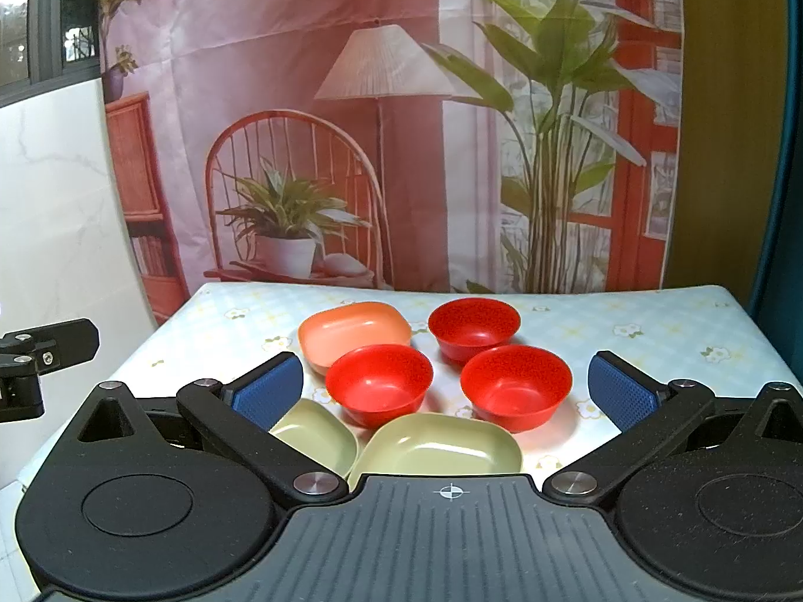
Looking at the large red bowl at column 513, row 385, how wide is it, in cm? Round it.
approx. 11 centimetres
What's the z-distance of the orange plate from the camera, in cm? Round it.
approx. 60 centimetres
